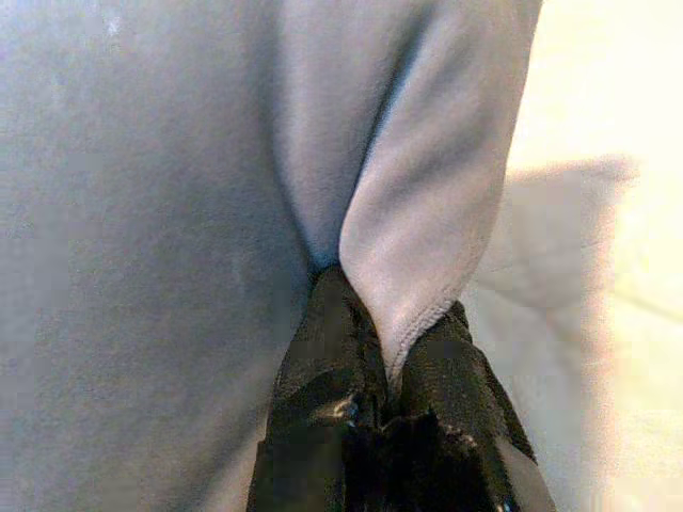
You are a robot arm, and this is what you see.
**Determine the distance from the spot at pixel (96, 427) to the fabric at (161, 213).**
38 millimetres

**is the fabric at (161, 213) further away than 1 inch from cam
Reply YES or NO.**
YES

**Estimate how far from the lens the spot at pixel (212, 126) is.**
76 millimetres

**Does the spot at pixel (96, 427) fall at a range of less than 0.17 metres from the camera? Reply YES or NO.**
YES

